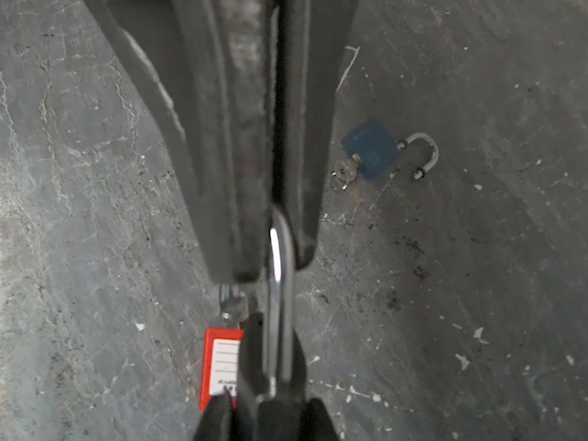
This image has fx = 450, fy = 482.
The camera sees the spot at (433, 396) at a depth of 13.7 inches.
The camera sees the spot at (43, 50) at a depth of 13.3 inches.
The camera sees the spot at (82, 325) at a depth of 11.9 inches.
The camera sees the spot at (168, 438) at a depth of 11.8 inches.
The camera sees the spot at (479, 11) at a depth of 17.8 inches.
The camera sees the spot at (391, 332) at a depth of 13.8 inches.
